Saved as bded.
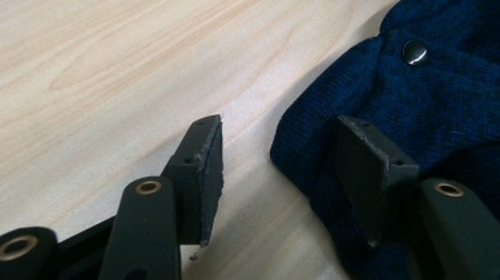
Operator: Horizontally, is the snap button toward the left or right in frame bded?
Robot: right
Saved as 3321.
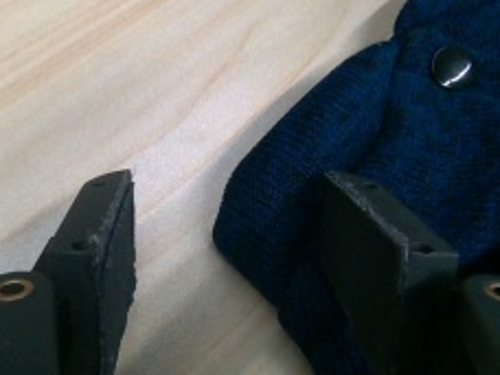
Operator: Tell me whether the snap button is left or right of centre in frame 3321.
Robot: right
